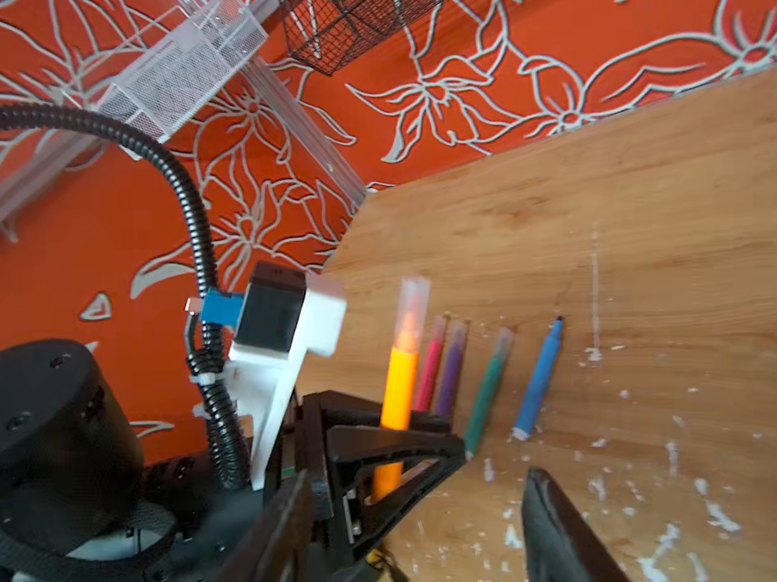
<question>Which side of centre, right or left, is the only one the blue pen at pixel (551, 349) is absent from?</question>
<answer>left</answer>
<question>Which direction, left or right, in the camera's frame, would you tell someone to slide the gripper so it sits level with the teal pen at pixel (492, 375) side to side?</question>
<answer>right</answer>
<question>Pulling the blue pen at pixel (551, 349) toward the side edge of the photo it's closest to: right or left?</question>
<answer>right</answer>
